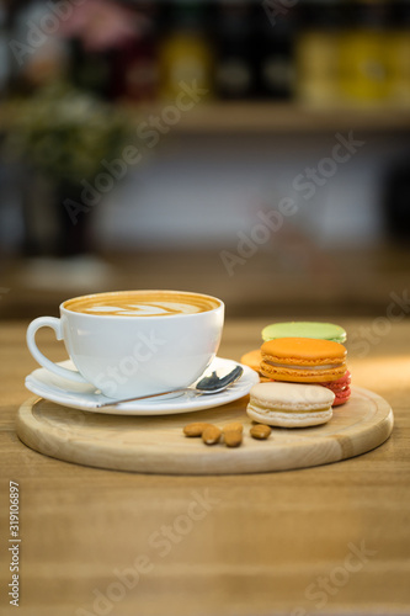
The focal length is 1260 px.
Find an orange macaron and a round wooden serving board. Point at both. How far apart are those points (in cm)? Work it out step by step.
Orange macaron: at (303, 360), depth: about 74.3 cm
Round wooden serving board: at (191, 453), depth: about 68.1 cm
Offset in the image plane: about 8.1 cm
Depth offset = 74.3 - 68.1 = 6.2 cm
Straight-line distance = sqrt(offset in the image plane^2 + depth offset^2) = sqrt(8.1^2 + 6.2^2) = 10.2 cm
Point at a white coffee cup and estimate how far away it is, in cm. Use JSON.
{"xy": [136, 340], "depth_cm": 72.4}
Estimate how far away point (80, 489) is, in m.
0.667
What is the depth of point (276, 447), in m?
0.685
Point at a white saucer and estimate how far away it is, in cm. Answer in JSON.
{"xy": [142, 407], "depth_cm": 71.8}
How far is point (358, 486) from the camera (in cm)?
67.1
